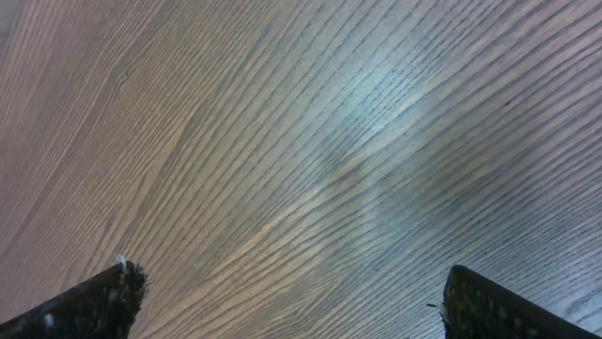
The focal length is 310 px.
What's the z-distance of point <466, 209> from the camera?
21.2 centimeters

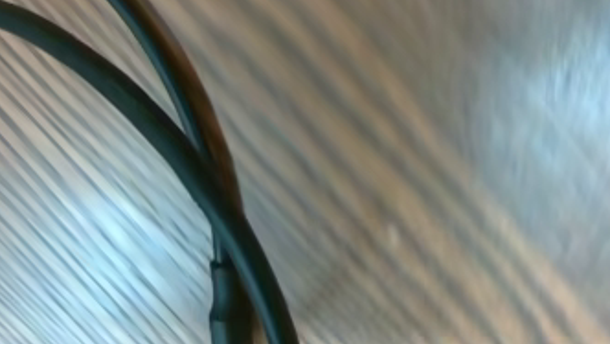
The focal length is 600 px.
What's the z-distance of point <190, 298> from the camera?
14.8 centimeters

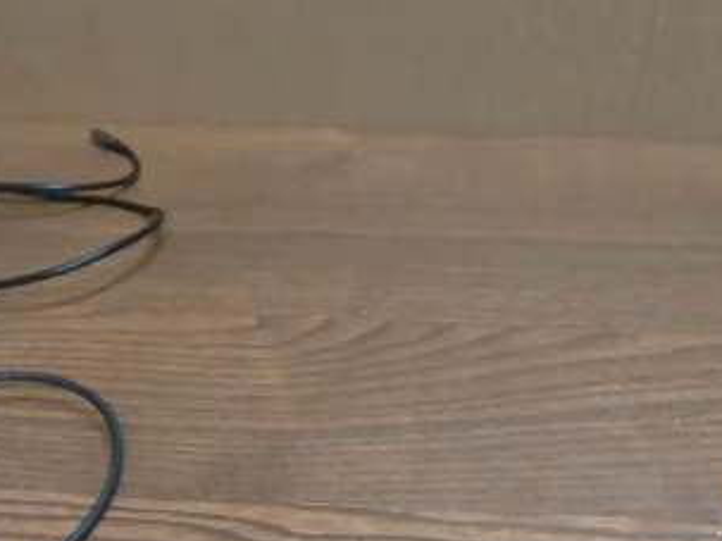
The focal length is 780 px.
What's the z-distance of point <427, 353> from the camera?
38.3 centimeters

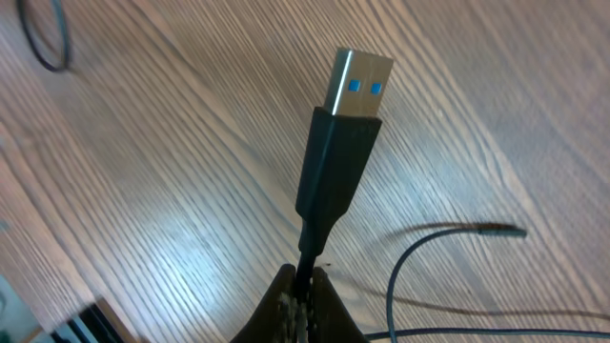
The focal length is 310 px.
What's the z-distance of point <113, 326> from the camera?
28.0 centimeters

